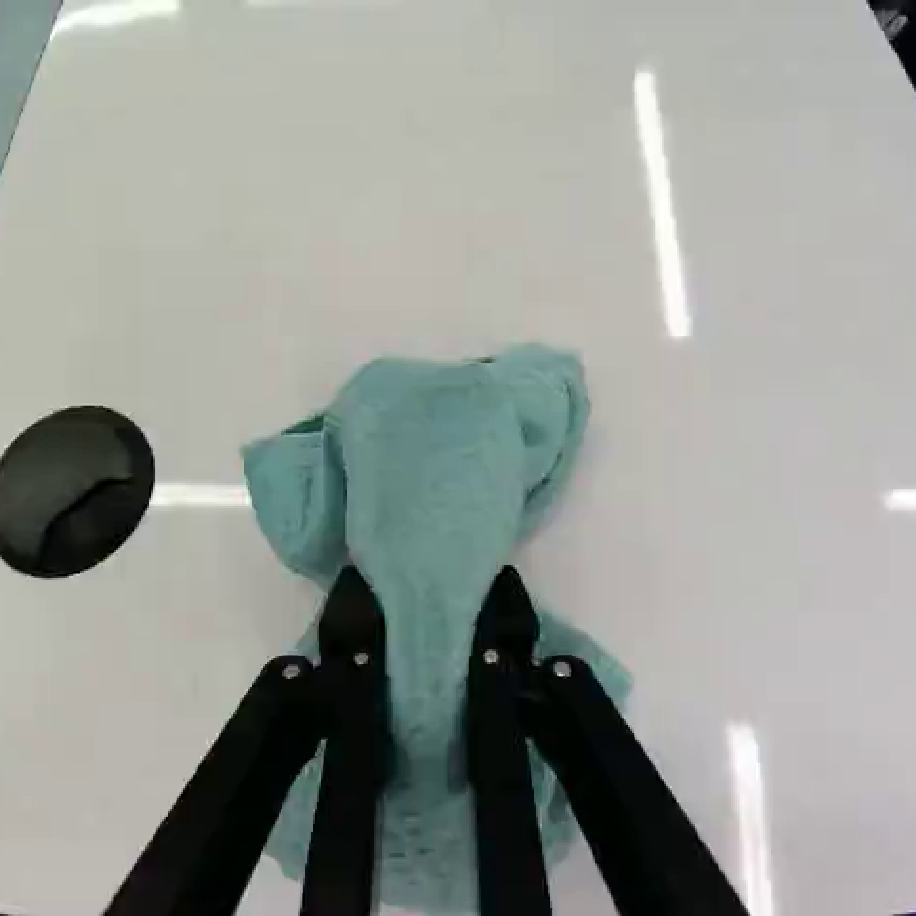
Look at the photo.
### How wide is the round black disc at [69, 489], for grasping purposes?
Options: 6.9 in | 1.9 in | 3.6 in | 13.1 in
3.6 in

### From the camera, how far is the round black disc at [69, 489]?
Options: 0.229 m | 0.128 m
0.229 m

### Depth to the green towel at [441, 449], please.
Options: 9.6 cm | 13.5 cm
13.5 cm

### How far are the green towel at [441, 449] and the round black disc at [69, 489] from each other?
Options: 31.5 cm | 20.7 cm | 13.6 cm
20.7 cm

